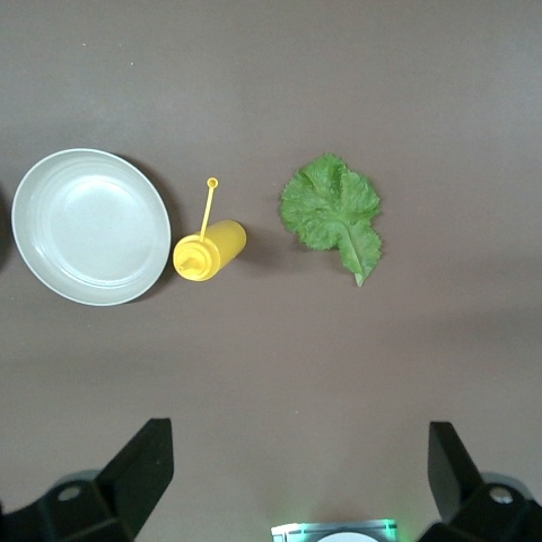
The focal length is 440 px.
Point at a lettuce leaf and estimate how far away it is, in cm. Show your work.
Position in the image: (333, 216)
Edge pixels: (290, 178), (380, 244)
Span in the image = √((380 - 290)² + (244 - 178)²) = 112 px
Real span ≈ 14.3 cm
Distance from the camera = focal length × real span / span in the image = 440 × 14.3 / 112 = 56.2 cm
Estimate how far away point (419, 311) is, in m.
0.60
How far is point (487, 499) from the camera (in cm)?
10.3
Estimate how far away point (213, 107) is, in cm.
53.6
